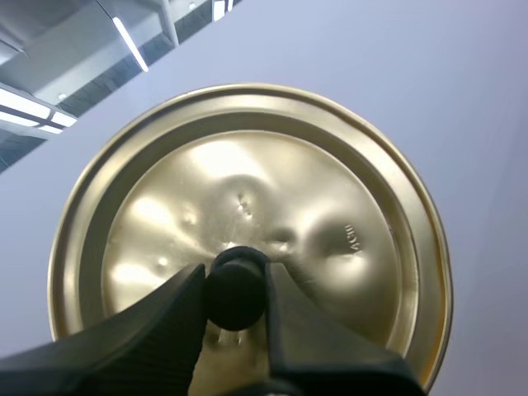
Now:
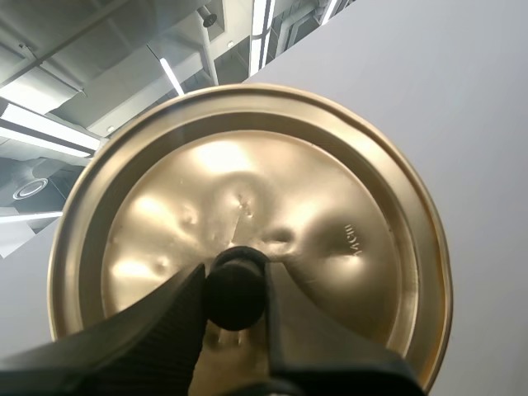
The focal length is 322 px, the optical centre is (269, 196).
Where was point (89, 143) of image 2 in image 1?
[38, 111]
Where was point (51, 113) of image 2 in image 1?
out of view
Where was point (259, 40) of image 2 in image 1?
[222, 1]
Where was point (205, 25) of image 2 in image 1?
out of view
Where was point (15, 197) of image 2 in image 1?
out of view
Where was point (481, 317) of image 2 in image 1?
hidden
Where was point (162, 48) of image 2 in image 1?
[114, 5]
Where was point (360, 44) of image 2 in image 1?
out of view
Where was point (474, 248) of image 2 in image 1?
hidden
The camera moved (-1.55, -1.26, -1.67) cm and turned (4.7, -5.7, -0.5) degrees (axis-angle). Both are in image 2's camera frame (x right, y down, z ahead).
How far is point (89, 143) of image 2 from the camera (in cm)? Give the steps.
Same point in image 1: (38, 111)
Lens distortion: small
Without the rotation = (38, 111) rotated by (-4.7, 5.7, 0.5) degrees = (87, 141)
Shift in x = 87 - 89 = -2 px, too small to triangulate
Depth by eye ≈ 209.0 cm
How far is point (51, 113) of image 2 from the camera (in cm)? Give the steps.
Same point in image 1: out of view, so can't triangulate
Depth by eye ≈ 208.1 cm
